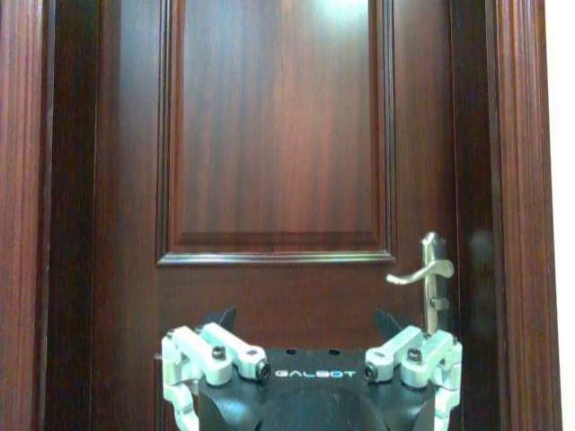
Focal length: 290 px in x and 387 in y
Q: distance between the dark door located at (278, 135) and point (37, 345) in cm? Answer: ~45.3 cm
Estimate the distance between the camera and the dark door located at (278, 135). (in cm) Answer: ~55.5 cm
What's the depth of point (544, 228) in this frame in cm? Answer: ~43.0 cm
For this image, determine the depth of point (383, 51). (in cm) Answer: ~56.6 cm
